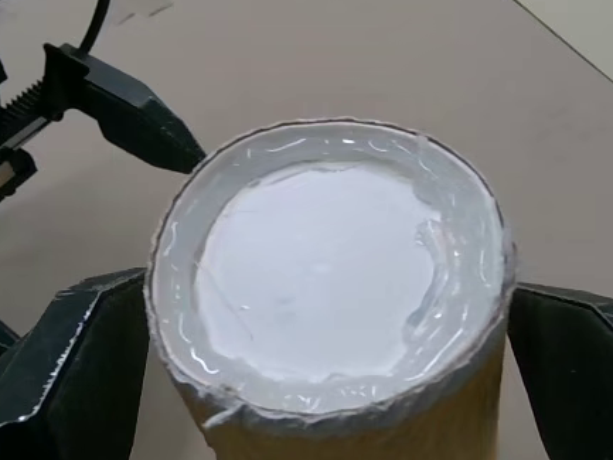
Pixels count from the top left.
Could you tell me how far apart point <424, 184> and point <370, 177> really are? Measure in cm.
About 0.9 centimeters, straight-line.
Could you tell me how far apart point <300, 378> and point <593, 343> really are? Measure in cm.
About 3.9 centimeters, straight-line.
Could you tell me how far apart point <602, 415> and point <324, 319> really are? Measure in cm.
About 3.8 centimeters, straight-line.
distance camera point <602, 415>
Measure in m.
0.072 meters, roughly.
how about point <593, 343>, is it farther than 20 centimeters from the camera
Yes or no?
no
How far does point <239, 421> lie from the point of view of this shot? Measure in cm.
7.0 centimeters.
